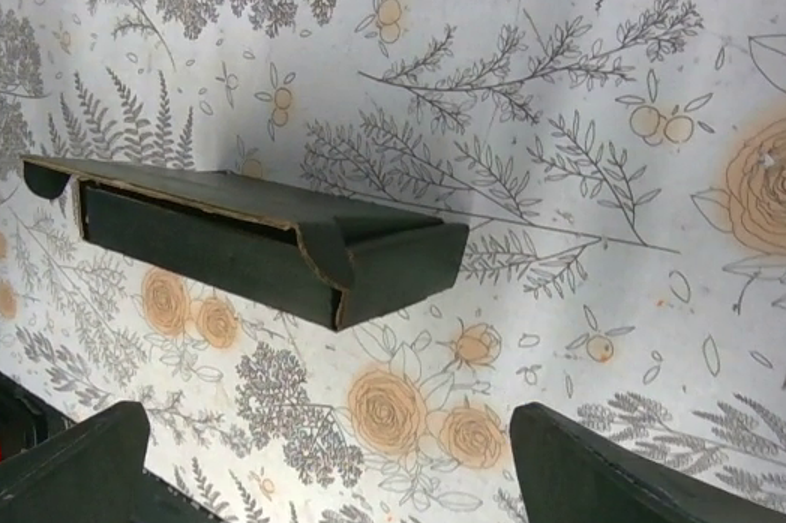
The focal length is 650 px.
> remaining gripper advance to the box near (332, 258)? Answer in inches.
1.9 in.
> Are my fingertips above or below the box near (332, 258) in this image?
Below.
